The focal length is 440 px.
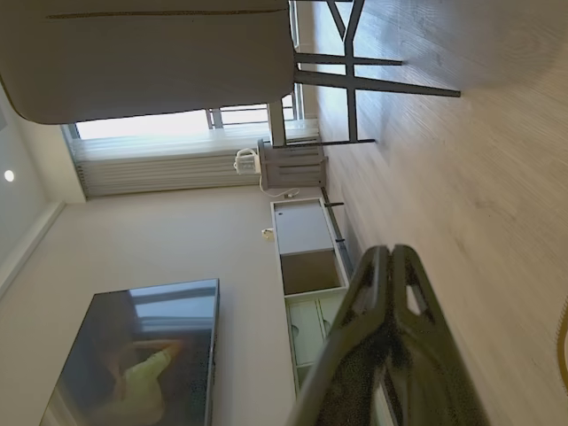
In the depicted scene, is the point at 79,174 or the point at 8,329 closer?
the point at 8,329

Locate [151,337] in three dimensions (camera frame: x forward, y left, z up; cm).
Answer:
(257.1, 67.6, -65.6)

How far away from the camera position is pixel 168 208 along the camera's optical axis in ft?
11.909

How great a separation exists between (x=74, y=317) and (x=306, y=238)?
55.79 inches

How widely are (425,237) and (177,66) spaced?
90.4 centimetres

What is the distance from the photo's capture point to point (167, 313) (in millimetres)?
2699

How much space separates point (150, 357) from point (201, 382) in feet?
1.160

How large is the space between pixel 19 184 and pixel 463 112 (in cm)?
353.2

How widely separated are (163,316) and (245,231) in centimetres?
82.7

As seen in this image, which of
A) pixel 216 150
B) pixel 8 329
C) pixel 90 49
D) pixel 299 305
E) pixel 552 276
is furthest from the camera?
pixel 216 150

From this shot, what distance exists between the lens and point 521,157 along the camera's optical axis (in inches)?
30.23

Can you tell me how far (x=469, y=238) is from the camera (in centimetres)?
106.4

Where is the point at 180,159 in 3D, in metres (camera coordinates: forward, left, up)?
(3.557, 0.762, 0.415)

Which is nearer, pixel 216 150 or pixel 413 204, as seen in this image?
pixel 413 204

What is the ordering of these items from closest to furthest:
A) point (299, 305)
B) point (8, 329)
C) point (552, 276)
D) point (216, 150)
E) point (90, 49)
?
point (552, 276) < point (90, 49) < point (299, 305) < point (8, 329) < point (216, 150)

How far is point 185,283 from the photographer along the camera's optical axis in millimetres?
2859

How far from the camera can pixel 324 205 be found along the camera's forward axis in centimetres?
282.0

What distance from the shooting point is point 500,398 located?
3.290ft

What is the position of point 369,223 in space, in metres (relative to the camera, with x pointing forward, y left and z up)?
(2.255, -0.442, -0.055)

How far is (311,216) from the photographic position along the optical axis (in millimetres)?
2750

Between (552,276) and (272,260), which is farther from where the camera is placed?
(272,260)

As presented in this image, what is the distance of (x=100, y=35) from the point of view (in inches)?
33.64

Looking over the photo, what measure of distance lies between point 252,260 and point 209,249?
0.337 m
